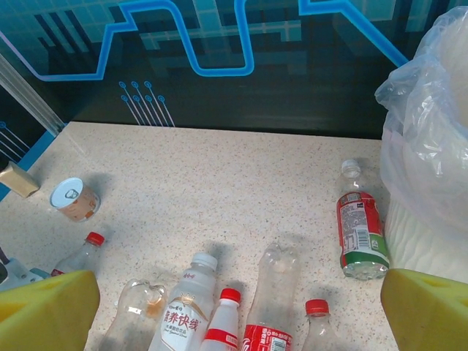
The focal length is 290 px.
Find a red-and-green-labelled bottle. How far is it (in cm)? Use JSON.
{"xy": [360, 230], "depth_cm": 39.8}
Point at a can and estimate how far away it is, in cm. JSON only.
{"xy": [74, 199], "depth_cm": 56.8}
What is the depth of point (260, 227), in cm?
50.9
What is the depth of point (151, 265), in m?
0.511
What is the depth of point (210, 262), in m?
0.442
